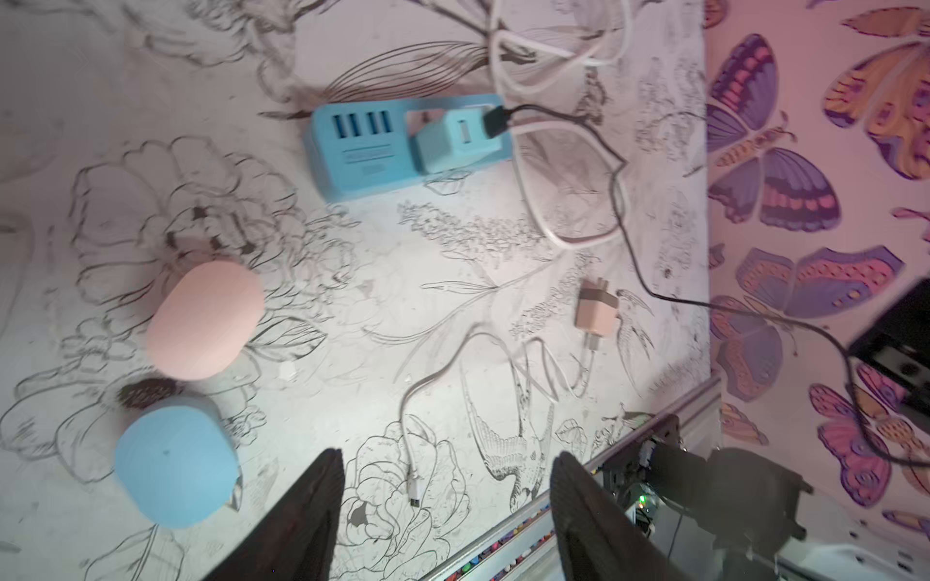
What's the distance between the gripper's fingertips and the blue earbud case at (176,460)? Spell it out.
One hundred forty-nine millimetres

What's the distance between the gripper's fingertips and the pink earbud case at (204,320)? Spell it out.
One hundred forty-four millimetres

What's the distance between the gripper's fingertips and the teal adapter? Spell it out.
One hundred fifty-seven millimetres

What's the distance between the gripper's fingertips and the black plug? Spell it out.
One hundred seventy millimetres

